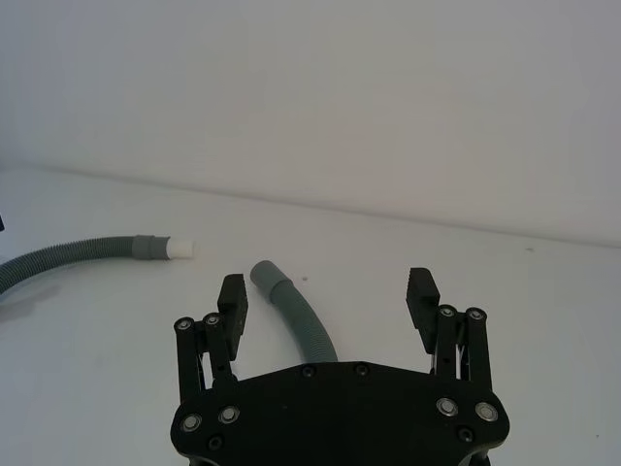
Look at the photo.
* **smooth open sleeve visible:** Yes
* **the surface at column 260, row 88 distance from viewpoint:** 46 cm
